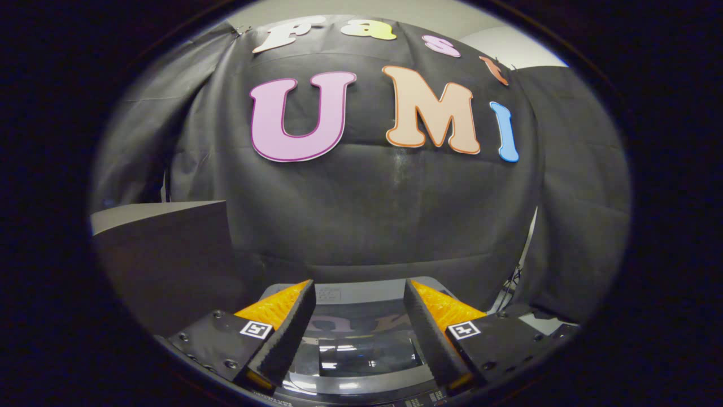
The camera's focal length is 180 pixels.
What's the range from the camera to pixel (457, 146)? Answer: ~41.3 centimetres
What's the distance from my viewpoint to pixel (349, 87)? Answer: ~35.2 centimetres
need distance pixel (410, 183) to pixel (349, 87) Answer: ~31.1 centimetres
